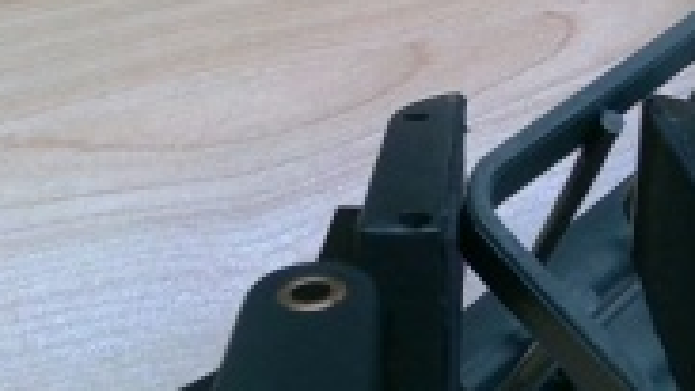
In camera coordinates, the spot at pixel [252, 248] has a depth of 0.18 m.
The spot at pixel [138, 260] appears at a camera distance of 0.18 m.
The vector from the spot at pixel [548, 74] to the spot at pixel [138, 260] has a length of 0.11 m.
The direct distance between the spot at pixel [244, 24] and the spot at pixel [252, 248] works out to 0.06 m.
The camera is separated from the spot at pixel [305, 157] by 0.20 m.
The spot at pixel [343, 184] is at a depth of 0.19 m.
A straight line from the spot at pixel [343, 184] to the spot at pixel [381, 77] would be 0.03 m long.
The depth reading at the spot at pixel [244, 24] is 0.21 m.
